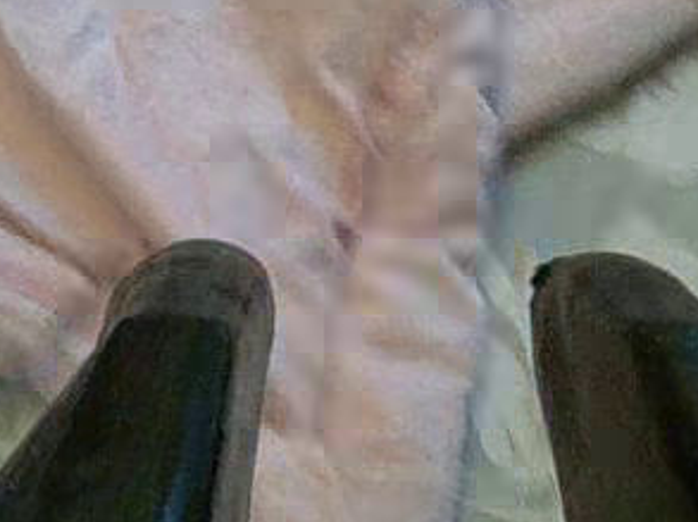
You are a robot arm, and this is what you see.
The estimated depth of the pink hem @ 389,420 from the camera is 28.6 centimetres.
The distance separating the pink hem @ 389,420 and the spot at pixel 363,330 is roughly 3.2 centimetres.
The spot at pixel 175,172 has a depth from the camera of 31.2 centimetres.
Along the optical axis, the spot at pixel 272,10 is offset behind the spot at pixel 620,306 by 27.8 centimetres.
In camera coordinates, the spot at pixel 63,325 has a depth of 29.1 centimetres.
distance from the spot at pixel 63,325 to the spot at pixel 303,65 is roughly 12.8 centimetres
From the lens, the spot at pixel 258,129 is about 33.3 centimetres away.
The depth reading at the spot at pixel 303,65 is 34.8 centimetres.
